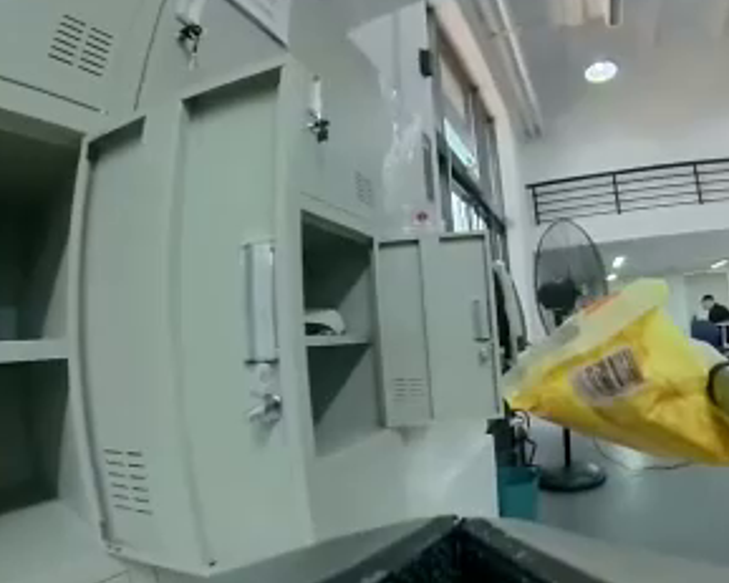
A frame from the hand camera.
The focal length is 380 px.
Depth-wise, of the point at 412,29 and the point at 483,205, the nearer is the point at 412,29.
The z-distance from the camera to the point at 377,23 is one hundred ninety-seven centimetres.
Between the point at 286,8 and the point at 710,79, the more distant from the lens is the point at 710,79.
The estimated depth of the point at 591,150 from the camera is five hundred twenty-six centimetres.
The camera sees the point at 631,74 at a depth of four hundred eighty-four centimetres.
